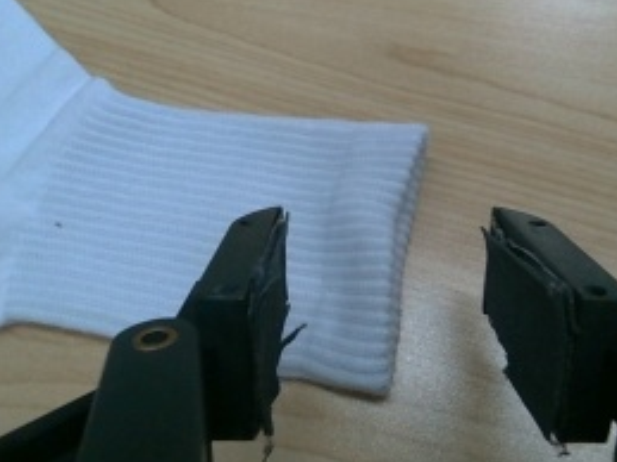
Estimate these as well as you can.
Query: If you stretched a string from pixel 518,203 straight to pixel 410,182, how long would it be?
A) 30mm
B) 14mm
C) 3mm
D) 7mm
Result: A) 30mm
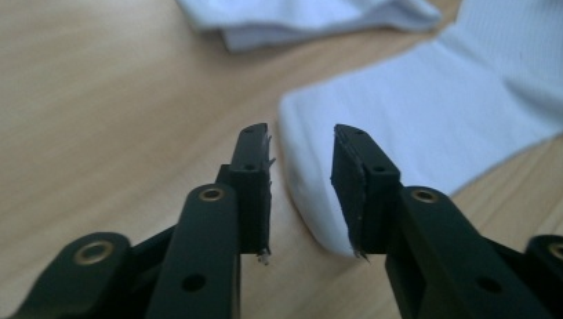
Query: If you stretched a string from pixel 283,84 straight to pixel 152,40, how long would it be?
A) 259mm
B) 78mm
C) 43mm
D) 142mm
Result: B) 78mm
